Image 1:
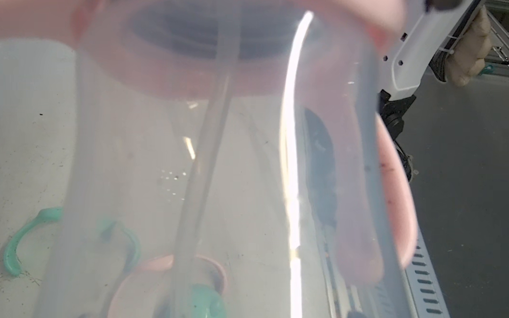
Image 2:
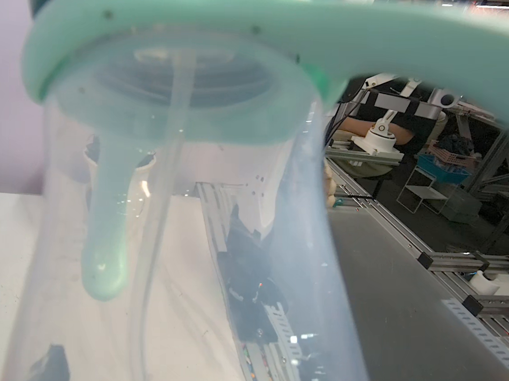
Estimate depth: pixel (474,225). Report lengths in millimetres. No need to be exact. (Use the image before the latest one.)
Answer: Looks like 519 millimeters.
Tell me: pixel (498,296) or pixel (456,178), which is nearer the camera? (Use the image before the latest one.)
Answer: That's pixel (498,296).
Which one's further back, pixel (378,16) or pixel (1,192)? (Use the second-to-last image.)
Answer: Pixel (1,192).
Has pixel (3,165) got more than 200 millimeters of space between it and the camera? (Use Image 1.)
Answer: yes
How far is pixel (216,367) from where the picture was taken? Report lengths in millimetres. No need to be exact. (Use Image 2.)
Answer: Looks like 175 millimeters.
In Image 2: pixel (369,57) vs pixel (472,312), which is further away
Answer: The farther one is pixel (472,312).
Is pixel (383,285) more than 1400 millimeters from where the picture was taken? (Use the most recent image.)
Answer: no
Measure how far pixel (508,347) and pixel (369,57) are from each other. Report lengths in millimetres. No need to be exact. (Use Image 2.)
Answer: About 825 millimeters.
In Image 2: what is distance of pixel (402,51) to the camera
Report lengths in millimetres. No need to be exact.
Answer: Looks like 60 millimeters.
